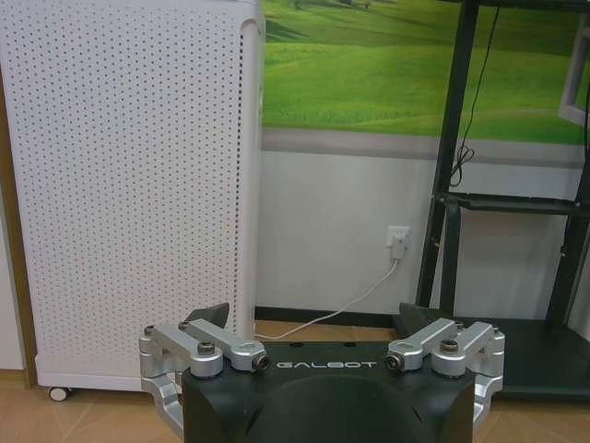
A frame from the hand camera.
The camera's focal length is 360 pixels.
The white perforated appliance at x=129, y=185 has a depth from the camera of 847 mm.
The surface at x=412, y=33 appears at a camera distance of 1234 mm.
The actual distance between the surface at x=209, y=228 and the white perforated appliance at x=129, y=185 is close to 211 mm.
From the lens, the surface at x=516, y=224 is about 1395 mm away.
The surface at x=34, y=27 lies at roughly 763 mm from the camera.
